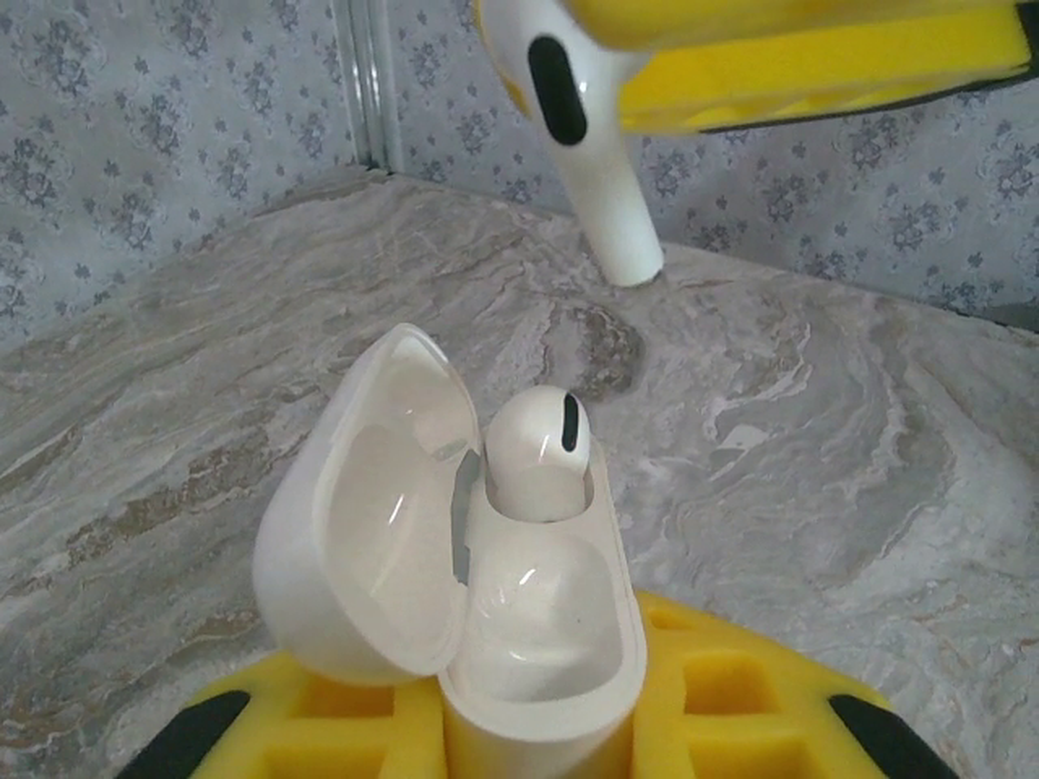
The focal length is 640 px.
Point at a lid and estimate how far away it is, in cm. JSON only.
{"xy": [362, 555], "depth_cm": 5.9}
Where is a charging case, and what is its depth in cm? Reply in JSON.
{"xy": [395, 580], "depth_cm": 6.1}
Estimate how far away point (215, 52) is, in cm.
56.8
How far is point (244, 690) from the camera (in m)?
0.063
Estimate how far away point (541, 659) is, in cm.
6.4
